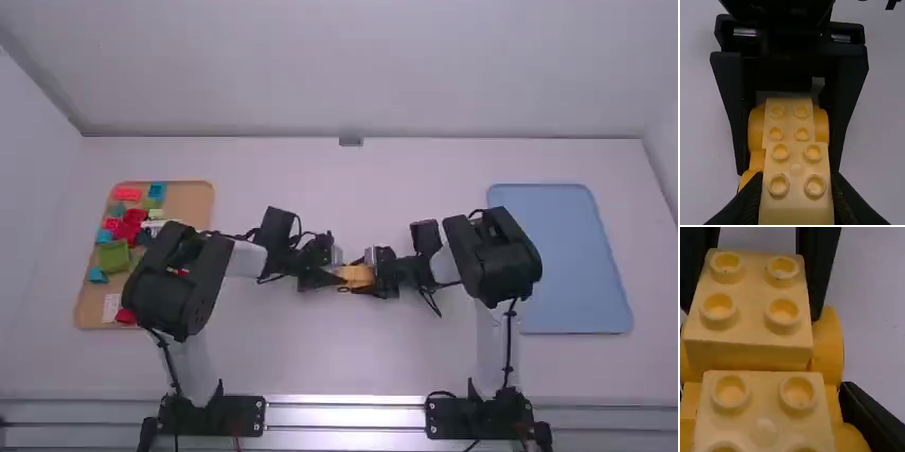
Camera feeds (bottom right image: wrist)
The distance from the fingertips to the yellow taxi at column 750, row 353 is 3 cm.
